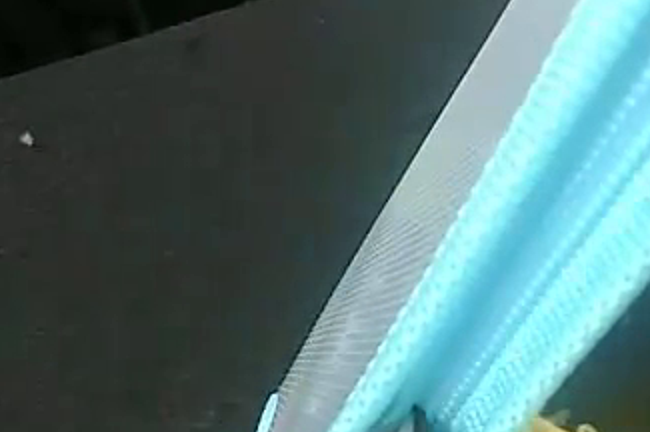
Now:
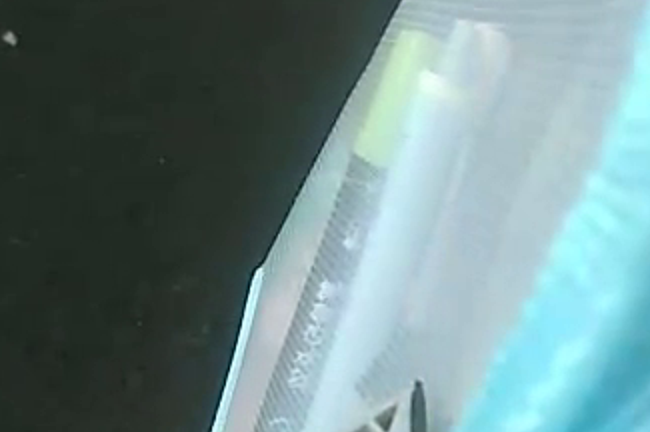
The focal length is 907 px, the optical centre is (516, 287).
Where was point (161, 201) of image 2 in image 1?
[169, 291]
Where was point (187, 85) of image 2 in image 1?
[194, 181]
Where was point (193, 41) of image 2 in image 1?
[200, 140]
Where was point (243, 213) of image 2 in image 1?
[247, 302]
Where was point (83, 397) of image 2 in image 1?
out of view
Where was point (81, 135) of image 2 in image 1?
[93, 229]
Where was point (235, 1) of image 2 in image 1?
[239, 102]
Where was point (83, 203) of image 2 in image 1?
[95, 294]
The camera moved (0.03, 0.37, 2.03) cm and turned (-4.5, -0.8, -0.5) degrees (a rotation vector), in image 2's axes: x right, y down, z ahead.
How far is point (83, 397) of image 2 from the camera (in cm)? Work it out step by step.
In image 1: out of view, so can't triangulate
Estimated depth ≈ 26.5 cm
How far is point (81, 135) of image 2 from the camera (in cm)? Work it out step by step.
In image 1: (93, 229)
Lens distortion: small
With the camera's turn undone = (93, 229) rotated by (4.5, 0.8, 0.5) degrees = (106, 154)
Parallax in x = 106 - 81 = 25 px
Pixels from centre = 106 - 516 = -410 px
Depth = (focal length · move right - pixels from centre · move ahead) / parallax = (907 · 0.03 - (-410) · 2.03) / 25 = (27.21 - (-832.3)) / 25 = 859.51 / 25 = 34.4 cm
